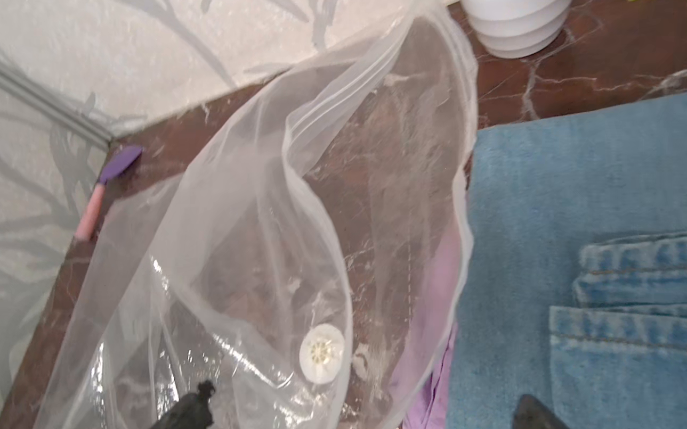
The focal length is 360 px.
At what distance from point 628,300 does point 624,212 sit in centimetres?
4.8

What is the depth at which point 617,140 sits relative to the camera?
21.8 centimetres

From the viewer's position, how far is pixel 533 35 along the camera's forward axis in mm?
377

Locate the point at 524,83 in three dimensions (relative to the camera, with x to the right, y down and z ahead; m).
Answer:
(0.206, -0.138, 0.395)

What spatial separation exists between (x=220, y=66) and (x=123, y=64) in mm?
186

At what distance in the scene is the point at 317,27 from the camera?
587 mm

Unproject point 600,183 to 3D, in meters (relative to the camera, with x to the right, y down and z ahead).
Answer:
(0.155, -0.017, 0.211)

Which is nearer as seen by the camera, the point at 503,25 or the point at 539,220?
the point at 539,220

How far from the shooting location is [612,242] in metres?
0.187

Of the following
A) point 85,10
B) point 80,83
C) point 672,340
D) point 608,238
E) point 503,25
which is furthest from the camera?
point 80,83

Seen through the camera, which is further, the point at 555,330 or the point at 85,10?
the point at 85,10

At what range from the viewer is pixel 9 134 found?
71.9cm

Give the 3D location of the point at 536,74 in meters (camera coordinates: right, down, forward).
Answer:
(0.219, -0.147, 0.393)

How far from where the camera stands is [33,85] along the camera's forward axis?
0.736 m

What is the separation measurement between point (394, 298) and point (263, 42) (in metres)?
0.476

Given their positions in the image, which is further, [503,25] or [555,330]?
[503,25]

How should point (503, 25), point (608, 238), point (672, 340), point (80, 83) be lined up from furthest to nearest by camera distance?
point (80, 83), point (503, 25), point (608, 238), point (672, 340)

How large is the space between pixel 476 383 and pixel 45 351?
0.708 metres

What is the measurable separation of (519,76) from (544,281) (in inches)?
11.12

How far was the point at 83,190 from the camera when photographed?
32.58 inches

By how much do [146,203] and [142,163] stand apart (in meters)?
0.117

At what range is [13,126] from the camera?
2.377ft

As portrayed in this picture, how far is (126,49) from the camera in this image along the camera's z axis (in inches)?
25.78
